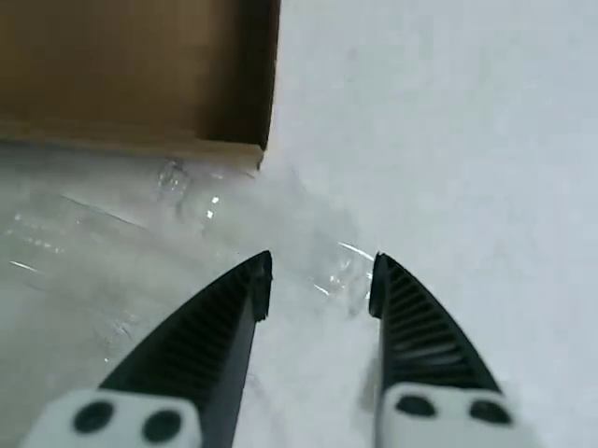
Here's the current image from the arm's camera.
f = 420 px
point 20,414 depth estimate: 21.5 centimetres
spatial distance point 512,353 to point 433,399: 19.2 centimetres
distance camera to point 433,399: 7.9 centimetres
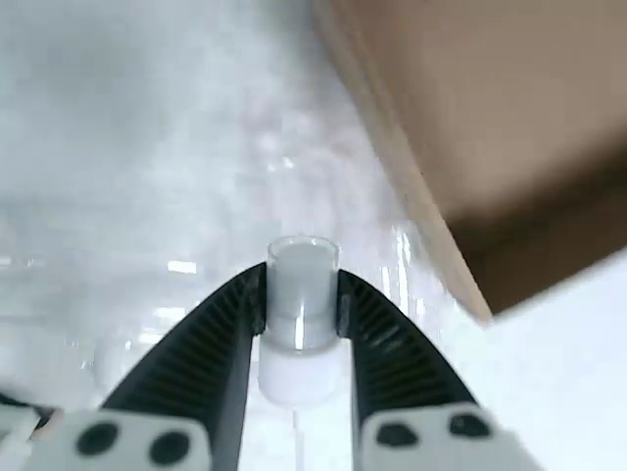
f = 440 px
point 180,335 depth estimate: 10.3 centimetres
spatial distance point 373,18 to point 365,162: 6.5 centimetres
distance camera to point 365,162: 22.4 centimetres
